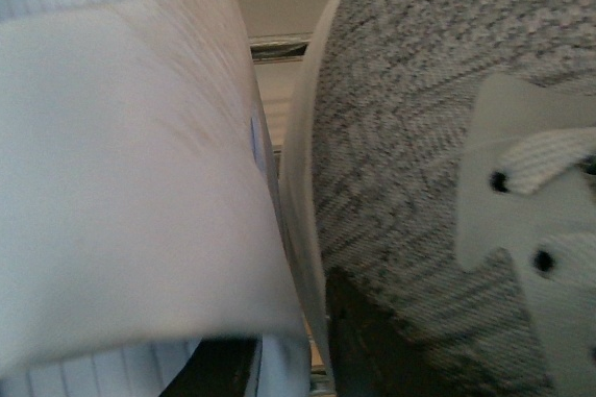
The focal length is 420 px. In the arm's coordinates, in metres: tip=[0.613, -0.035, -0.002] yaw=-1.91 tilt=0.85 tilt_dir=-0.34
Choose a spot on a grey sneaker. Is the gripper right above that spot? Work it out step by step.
Grey sneaker: pixel (398, 142)
Spot straight below the gripper: (295, 281)
Error right in the picture ≈ 0.023 m
Error up in the picture ≈ 0.029 m
Picture right, in the arm's axes = (cos(yaw), sin(yaw)) = (cos(-1.91), sin(-1.91)) = (-0.333, -0.943)
Picture up, in the arm's axes = (-sin(yaw), cos(yaw)) = (0.943, -0.333)
Move = error right × picture right + error up × picture up = 0.023 × (-0.333, -0.943) + 0.029 × (0.943, -0.333) = (0.020, -0.031) m
Target = tip + move = (0.613, -0.035) + (0.020, -0.031) = (0.633, -0.066) m
Distance to move = √(0.020² + (-0.031)²) = 0.037 m
Lined up (within 0.02 m)? 0.037 ≥ 0.02, so no
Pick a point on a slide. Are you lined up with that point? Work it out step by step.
Slide: pixel (87, 195)
Spot straight below the gripper: (295, 281)
Error right in the picture ≈ -0.036 m
Error up in the picture ≈ 0.009 m
Picture right, in the arm's axes = (cos(yaw), sin(yaw)) = (cos(-1.91), sin(-1.91)) = (-0.333, -0.943)
Picture up, in the arm's axes = (-sin(yaw), cos(yaw)) = (0.943, -0.333)
Move = error right × picture right + error up × picture up = -0.036 × (-0.333, -0.943) + 0.009 × (0.943, -0.333) = (0.020, 0.031) m
Target = tip + move = (0.613, -0.035) + (0.020, 0.031) = (0.633, -0.004) m
Distance to move = √(0.020² + 0.031²) = 0.037 m
Lined up (within 0.02 m)? 0.037 ≥ 0.02, so no
